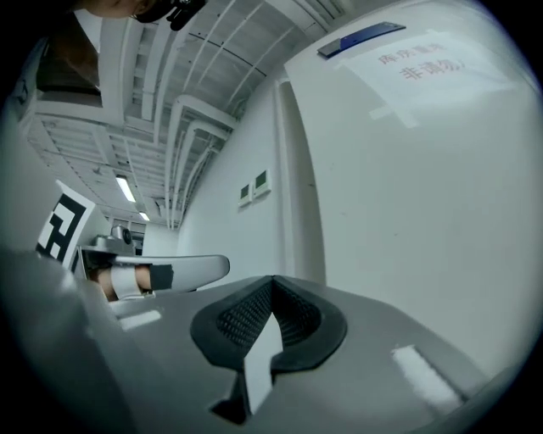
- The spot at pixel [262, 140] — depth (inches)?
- About 18.8 in.
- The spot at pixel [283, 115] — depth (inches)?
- About 15.2 in.
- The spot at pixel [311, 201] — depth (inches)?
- About 9.9 in.
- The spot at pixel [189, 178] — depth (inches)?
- About 54.0 in.
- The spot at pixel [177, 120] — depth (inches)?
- About 27.3 in.
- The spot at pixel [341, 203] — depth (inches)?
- About 5.9 in.
